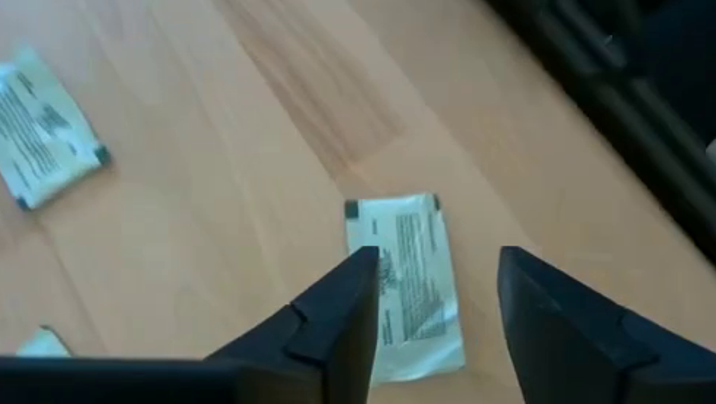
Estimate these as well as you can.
Pixel x=317, y=237 — depth? Reply in plain English.
Roughly 16.9 cm.
Could you estimate how far pixel x=585, y=106 is from the camera? Reply in plain English.
Roughly 17.4 cm from the viewpoint.
From where this photo was taken, how far away is pixel x=244, y=32? Reply in plain English.
It's 18.0 cm away.
